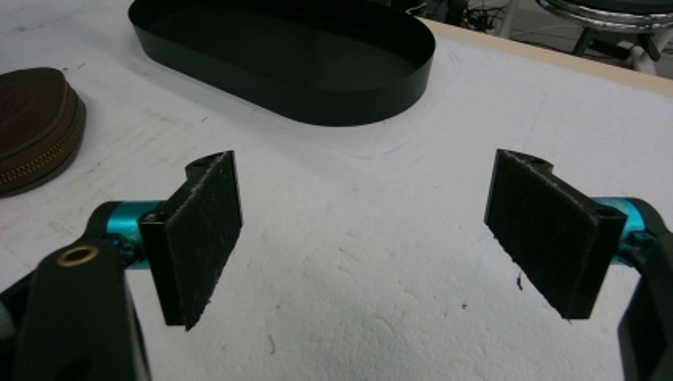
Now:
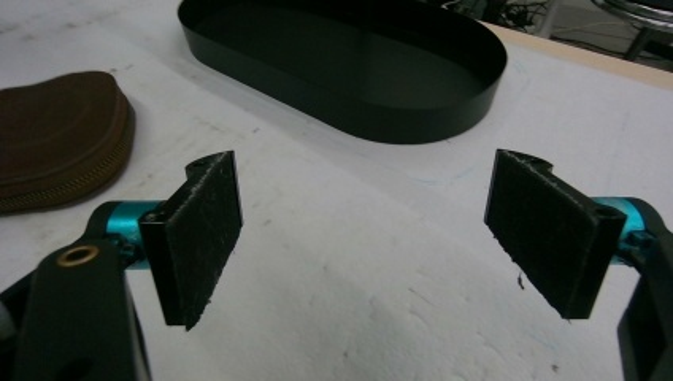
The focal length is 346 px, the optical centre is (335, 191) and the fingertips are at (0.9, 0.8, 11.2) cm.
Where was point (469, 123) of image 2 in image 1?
[403, 105]
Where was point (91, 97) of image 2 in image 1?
[38, 91]
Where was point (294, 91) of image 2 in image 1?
[240, 82]
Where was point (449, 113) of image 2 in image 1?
[381, 95]
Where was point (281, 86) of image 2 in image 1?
[228, 78]
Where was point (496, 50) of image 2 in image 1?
[427, 39]
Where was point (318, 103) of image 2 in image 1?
[262, 92]
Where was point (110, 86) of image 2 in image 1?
[59, 81]
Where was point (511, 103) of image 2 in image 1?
[444, 88]
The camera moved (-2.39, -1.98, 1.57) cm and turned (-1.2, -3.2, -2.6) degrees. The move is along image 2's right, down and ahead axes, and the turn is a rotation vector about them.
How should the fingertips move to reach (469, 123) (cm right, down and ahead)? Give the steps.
Same point in image 1: (403, 105)
Lens distortion: small
With the camera's turn undone = (403, 105) rotated by (1.2, 3.2, 2.6) degrees = (428, 100)
Shift in x = 428 − 469 = -41 px
Pixels from centre = 428 − 335 = 93 px
Depth = (focal length × move right − pixels from centre × move ahead) ÷ shift = (346 × (-2.39) − 93 × 1.57) ÷ (-41) = (-826.94 − 146.01) ÷ (-41) = -972.95 ÷ (-41) = 23.7 cm
Right of the camera = (x − centre x) × depth ÷ focal length = (469 − 335) × 23.7 ÷ 346 = 9.2 cm
Down from the camera = (y − centre y) × depth ÷ focal length = (123 − 191) × 23.7 ÷ 346 = -4.7 cm
Offset = (right, down, depth) − fingertips = (9.2, -4.7, 23.7) − (0.9, 0.8, 11.2) = (8.3, -5.5, 12.5) cm
Would the fingertips close on that exact spot? no
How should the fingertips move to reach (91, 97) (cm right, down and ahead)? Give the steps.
Same point in image 1: (38, 91)
Lens distortion: small
With the camera's turn undone = (38, 91) rotated by (1.2, 3.2, 2.6) degrees = (73, 75)
Shift in y = 75 − 97 = -22 px
Pixels from centre = 75 − 191 = -116 px
Depth = (focal length × move down − pixels from centre × move ahead) ÷ shift = (346 × (-1.98) − (-116) × 1.57) ÷ (-22) = (-685.08 − (-182.12)) ÷ (-22) = -502.96 ÷ (-22) = 22.9 cm
Right of the camera ≈ -16.3 cm
Down from the camera ≈ -6.3 cm
Offset = (right, down, depth) − fingertips = (-16.3, -6.3, 22.9) − (0.9, 0.8, 11.2) = (-17.2, -7.1, 11.7) cm
Would the fingertips close on that exact spot? no
